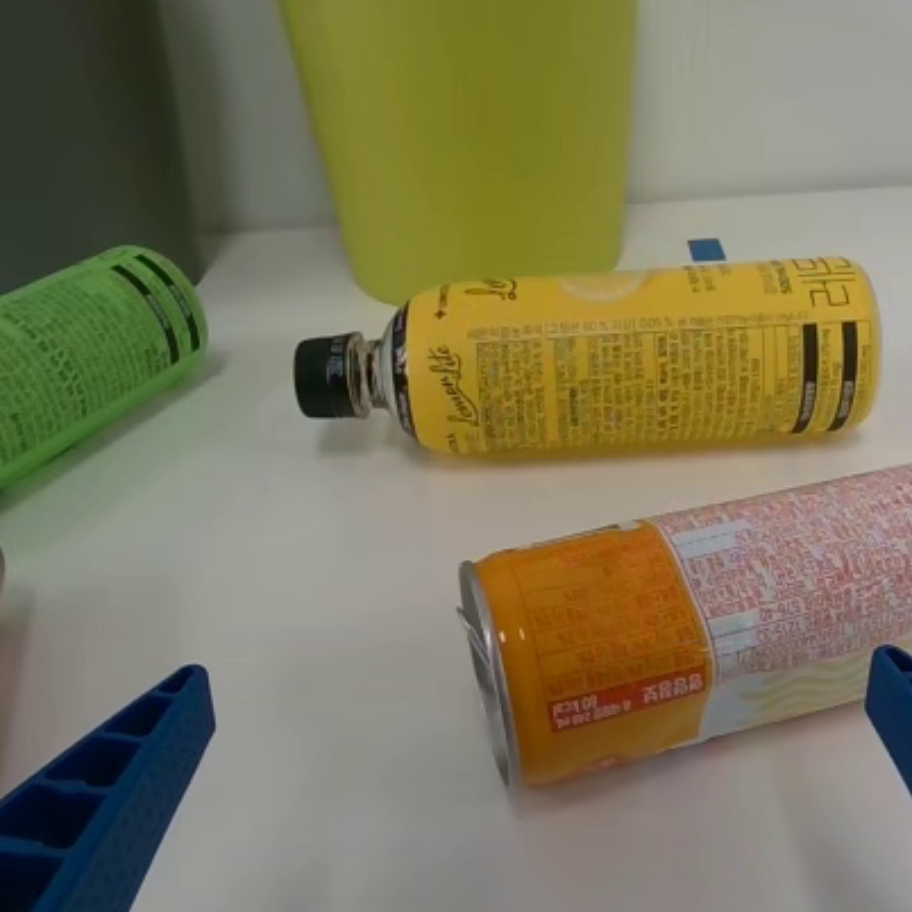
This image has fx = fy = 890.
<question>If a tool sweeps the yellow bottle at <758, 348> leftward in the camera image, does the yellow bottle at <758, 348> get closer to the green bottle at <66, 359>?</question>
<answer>yes</answer>
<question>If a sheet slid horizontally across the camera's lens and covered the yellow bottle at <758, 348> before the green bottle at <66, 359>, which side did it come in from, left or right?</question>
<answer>right</answer>
